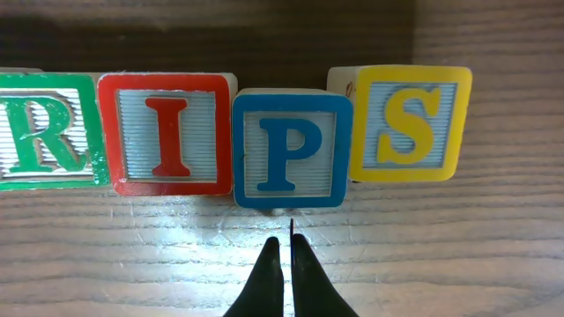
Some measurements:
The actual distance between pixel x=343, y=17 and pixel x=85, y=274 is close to 0.135 metres.
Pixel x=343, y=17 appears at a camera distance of 0.092 metres.
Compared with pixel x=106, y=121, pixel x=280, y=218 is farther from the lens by 0.045 metres.
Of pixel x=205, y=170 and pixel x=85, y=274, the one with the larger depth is pixel x=85, y=274.
